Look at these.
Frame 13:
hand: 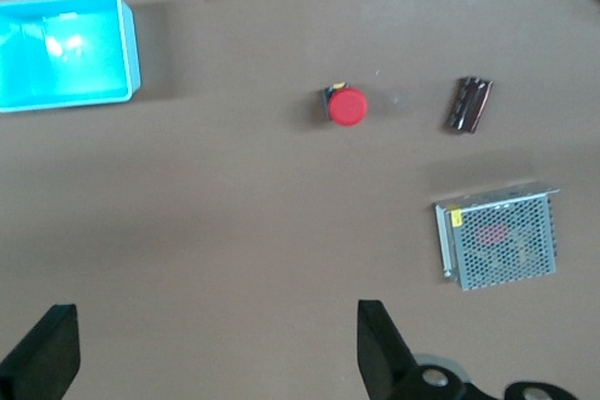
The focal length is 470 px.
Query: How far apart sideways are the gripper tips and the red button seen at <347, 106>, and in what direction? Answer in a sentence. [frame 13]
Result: Laterally, the red button seen at <347, 106> lies away from the gripper tips by 10.6 centimetres right.
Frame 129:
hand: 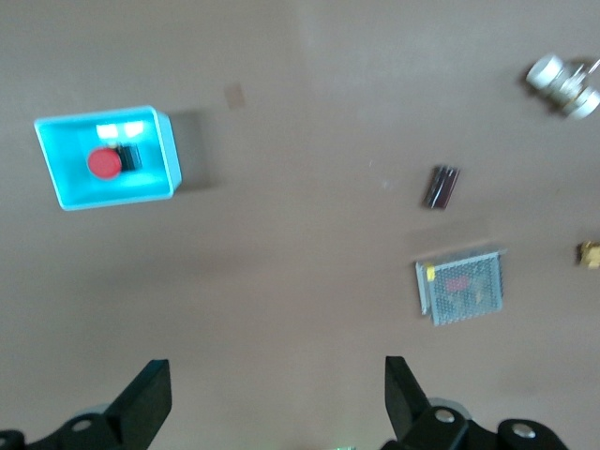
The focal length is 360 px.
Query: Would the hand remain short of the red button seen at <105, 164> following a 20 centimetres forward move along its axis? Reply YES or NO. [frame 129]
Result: YES.
